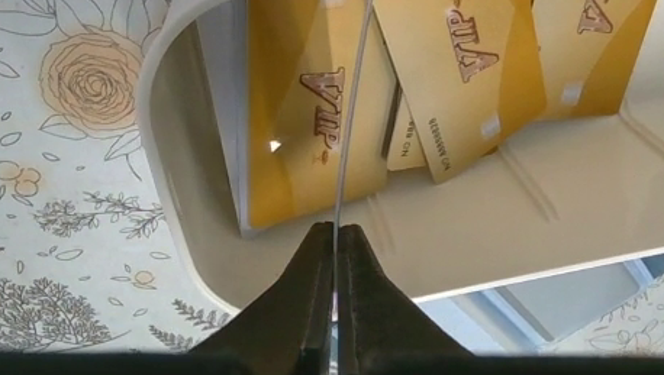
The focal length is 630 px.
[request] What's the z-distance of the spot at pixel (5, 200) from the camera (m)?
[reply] 0.242 m.
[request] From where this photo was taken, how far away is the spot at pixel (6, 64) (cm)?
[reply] 21.0 cm.
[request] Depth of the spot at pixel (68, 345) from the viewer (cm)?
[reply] 29.2 cm.
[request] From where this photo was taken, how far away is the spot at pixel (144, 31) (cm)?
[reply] 21.0 cm.
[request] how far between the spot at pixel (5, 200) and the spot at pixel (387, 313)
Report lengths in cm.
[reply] 20.4 cm.
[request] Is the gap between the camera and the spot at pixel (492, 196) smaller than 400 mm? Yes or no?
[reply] Yes.
